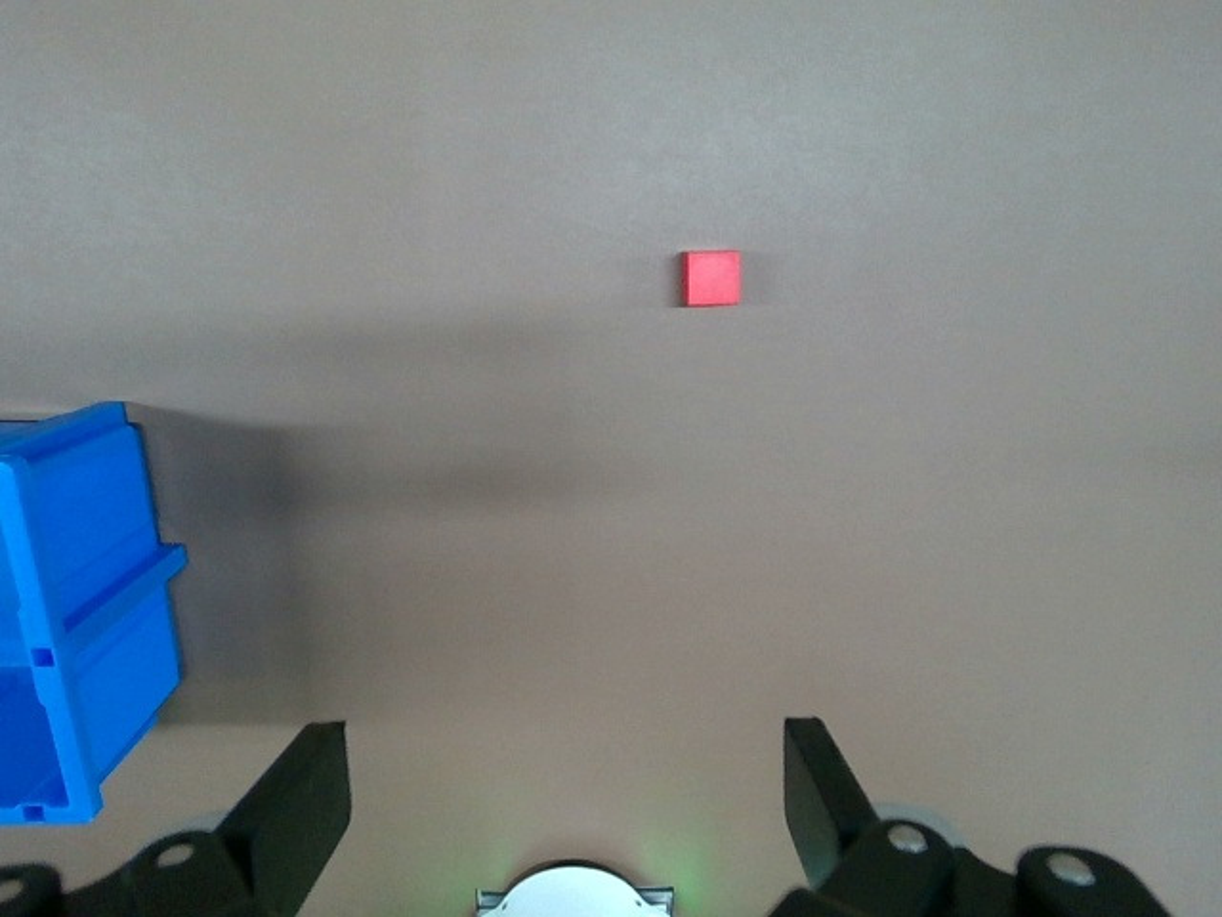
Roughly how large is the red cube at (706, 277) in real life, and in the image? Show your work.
True size: about 4.1 cm
Opposite edges: (680, 277), (741, 277)
Size in the image = 741 - 680 = 61 px
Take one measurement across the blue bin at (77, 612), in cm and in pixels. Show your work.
True size: about 27.5 cm
Opposite edges: (93, 405), (93, 818)
Size in the image = 818 - 405 = 413 px
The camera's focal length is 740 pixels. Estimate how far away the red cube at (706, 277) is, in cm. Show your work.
Depth = focal length * true size / size in the image = 740 * 4.1 / 61 = 49.7 cm
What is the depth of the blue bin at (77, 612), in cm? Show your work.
Depth = focal length * true size / size in the image = 740 * 27.5 / 413 = 49.3 cm
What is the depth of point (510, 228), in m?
0.52
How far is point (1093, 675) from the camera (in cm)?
63.7
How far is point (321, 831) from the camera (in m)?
0.14
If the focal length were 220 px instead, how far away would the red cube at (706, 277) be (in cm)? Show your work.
Depth = focal length * true size / size in the image = 220 * 4.1 / 61 = 14.8 cm
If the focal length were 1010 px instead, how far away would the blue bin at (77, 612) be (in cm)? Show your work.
Depth = focal length * true size / size in the image = 1010 * 27.5 / 413 = 67.3 cm
